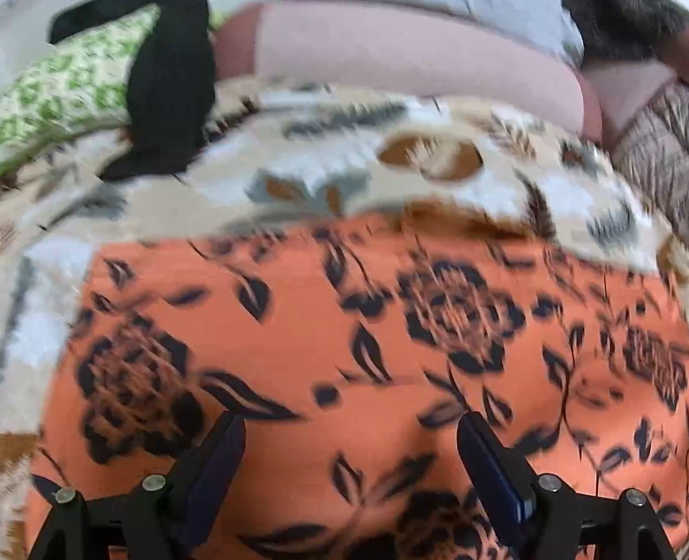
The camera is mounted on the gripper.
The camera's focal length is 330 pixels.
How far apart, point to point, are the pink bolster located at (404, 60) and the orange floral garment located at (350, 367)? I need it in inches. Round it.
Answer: approx 20 inches
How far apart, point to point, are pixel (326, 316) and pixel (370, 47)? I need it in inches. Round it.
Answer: approx 19 inches
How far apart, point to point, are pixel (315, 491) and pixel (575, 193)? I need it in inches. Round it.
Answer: approx 19 inches
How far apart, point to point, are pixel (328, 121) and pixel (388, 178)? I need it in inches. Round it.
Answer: approx 6 inches
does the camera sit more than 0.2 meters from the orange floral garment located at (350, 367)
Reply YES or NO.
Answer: NO
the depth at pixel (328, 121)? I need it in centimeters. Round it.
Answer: Around 40 centimeters.
